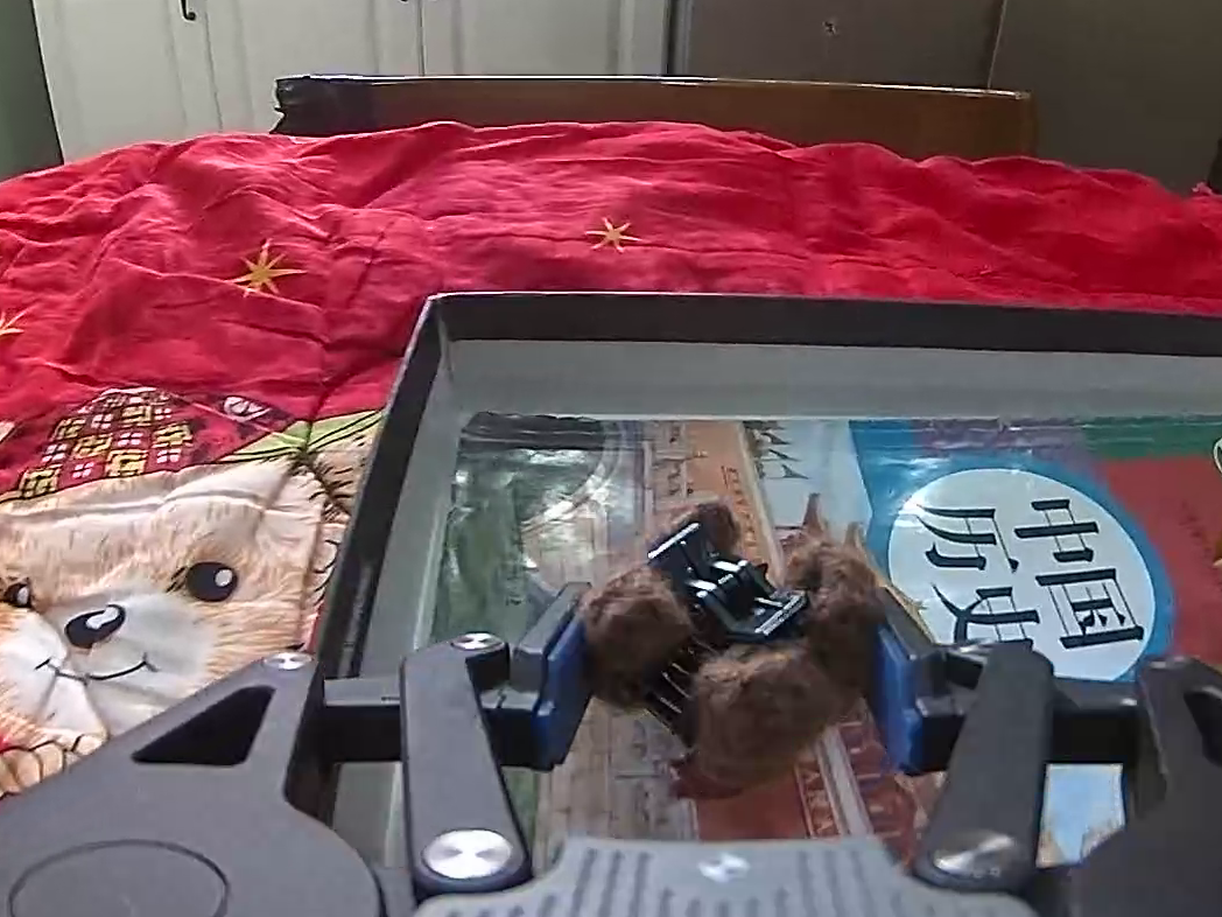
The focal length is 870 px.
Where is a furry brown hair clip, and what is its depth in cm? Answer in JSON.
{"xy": [745, 693], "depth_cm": 12.2}
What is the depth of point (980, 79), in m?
1.21
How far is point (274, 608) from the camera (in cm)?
18.7
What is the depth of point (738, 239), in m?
0.33
